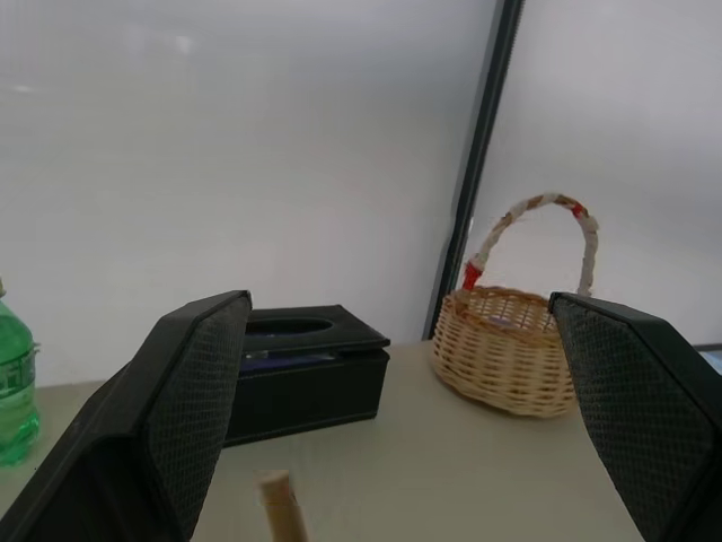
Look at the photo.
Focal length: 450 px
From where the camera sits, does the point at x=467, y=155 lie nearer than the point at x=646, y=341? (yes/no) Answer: no
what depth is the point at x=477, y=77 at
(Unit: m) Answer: around 0.823 m
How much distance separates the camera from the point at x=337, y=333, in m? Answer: around 0.479 m
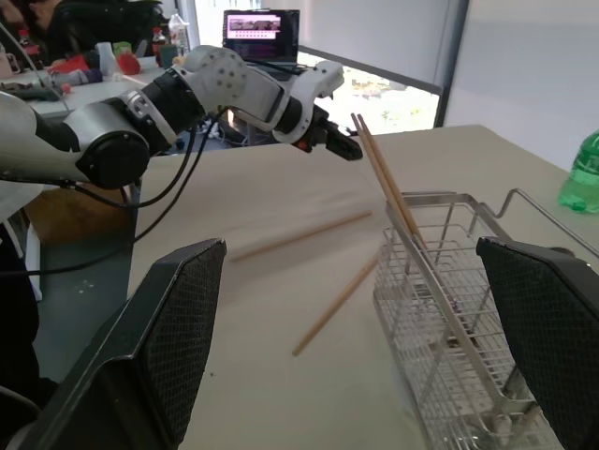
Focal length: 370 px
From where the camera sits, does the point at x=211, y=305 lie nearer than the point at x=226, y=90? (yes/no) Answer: yes
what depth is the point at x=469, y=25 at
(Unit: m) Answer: around 1.015 m
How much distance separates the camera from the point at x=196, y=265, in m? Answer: around 0.081 m
